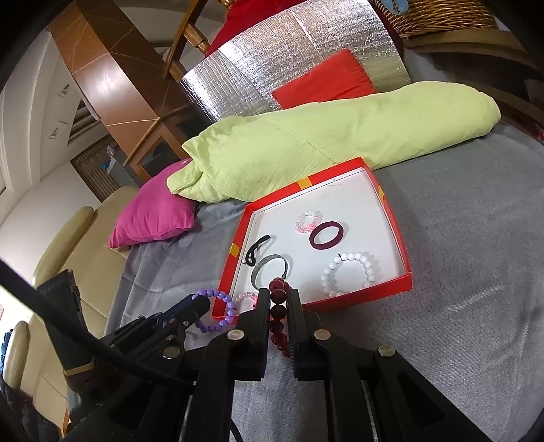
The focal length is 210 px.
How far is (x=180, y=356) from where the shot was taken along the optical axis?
6.3cm

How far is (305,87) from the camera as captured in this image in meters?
0.696

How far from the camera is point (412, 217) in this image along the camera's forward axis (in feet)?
0.767

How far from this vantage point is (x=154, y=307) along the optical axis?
1.519 feet

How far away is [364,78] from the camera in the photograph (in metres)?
0.588

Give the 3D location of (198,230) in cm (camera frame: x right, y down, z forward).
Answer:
(-24.9, -2.9, 64.1)

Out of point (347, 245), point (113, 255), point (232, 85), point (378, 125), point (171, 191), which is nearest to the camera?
point (347, 245)

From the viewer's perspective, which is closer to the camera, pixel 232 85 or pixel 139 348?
pixel 139 348

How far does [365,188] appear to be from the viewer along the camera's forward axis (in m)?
0.318

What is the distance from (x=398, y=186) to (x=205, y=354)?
0.337 metres

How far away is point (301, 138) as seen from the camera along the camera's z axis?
0.378 m

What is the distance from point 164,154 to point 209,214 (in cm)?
59.4

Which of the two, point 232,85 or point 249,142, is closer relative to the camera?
point 249,142

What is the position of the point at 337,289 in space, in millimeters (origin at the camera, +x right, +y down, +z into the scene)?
(71, 57, 229)

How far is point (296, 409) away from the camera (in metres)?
0.156

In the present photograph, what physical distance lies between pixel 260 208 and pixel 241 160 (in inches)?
4.55

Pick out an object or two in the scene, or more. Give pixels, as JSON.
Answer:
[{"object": "dark red bead bracelet", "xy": [277, 316]}]

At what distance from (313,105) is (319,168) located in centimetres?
16.5
